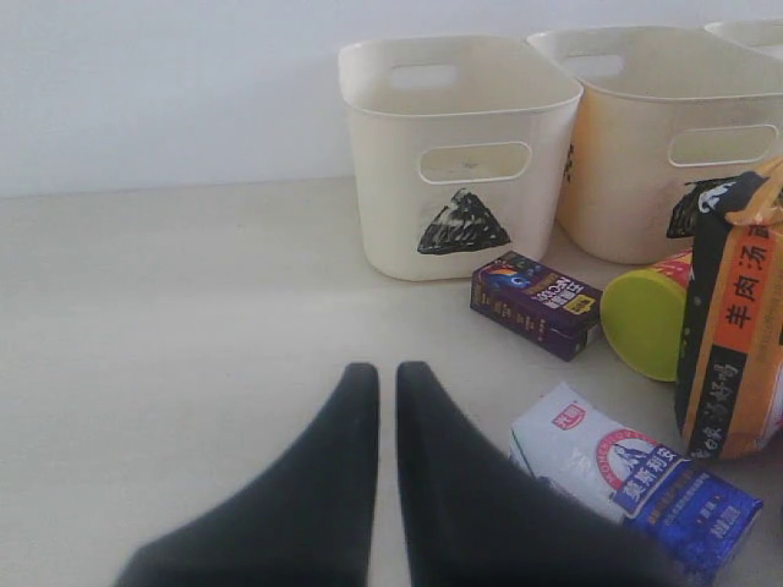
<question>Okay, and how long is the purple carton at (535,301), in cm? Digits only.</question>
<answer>9.3</answer>
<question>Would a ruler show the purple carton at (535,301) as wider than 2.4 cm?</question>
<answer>Yes.</answer>
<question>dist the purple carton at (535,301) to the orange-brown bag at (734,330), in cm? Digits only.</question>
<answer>14.4</answer>
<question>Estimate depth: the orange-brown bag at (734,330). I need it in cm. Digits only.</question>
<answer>26.9</answer>
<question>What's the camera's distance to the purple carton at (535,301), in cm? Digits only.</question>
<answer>40.2</answer>
